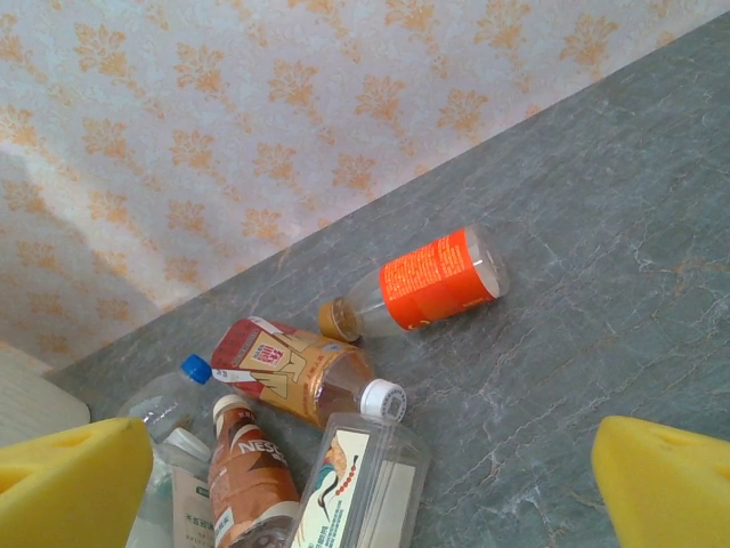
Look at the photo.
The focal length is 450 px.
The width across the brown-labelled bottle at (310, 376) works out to 58 mm.
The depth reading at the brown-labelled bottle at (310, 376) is 313 mm.
